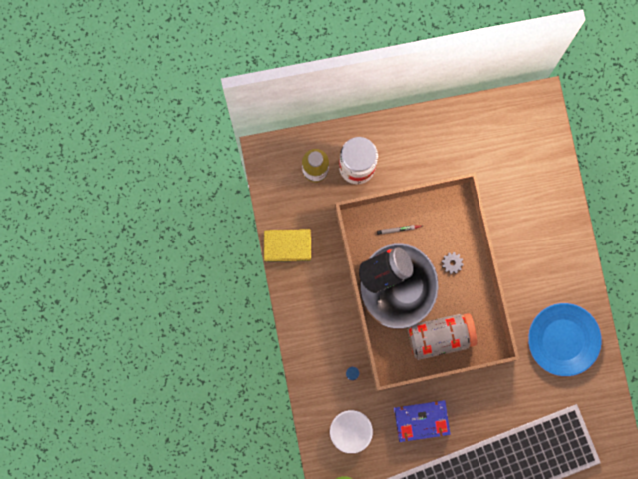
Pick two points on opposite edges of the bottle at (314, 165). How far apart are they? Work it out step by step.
Real size ≈ 5.4 cm
Edge pixels: (302, 165), (328, 165)
Size in pixels = 328 − 302 = 26 px
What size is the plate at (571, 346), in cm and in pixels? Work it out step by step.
Real size ≈ 15.1 cm
Edge pixels: (539, 314), (591, 365)
Size in pixels = √((591 − 539)² + (365 − 314)²) = 73 px
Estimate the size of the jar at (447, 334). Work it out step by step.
Real size ≈ 13.6 cm
Edge pixels: (409, 343), (474, 329)
Size in pixels = √((474 − 409)² + (343 − 329)²) = 66 px
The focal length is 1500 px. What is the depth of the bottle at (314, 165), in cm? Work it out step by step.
Depth = focal length × real size ÷ size in pixels = 1500 × 5.4 ÷ 26 = 311.5 cm
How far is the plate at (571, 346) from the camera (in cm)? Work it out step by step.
Depth = focal length × real size ÷ size in pixels = 1500 × 15.1 ÷ 73 = 310.3 cm
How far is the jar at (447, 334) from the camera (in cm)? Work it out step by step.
Depth = focal length × real size ÷ size in pixels = 1500 × 13.6 ÷ 66 = 309.1 cm
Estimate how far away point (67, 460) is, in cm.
392.4
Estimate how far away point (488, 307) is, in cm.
316.3
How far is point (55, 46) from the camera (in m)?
4.077
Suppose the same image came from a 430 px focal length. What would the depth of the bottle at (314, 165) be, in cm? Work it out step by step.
Depth = focal length × real size ÷ size in pixels = 430 × 5.4 ÷ 26 = 89.3 cm
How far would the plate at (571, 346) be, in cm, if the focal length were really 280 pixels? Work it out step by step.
Depth = focal length × real size ÷ size in pixels = 280 × 15.1 ÷ 73 = 57.9 cm
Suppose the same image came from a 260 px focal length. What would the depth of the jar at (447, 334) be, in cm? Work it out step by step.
Depth = focal length × real size ÷ size in pixels = 260 × 13.6 ÷ 66 = 53.6 cm
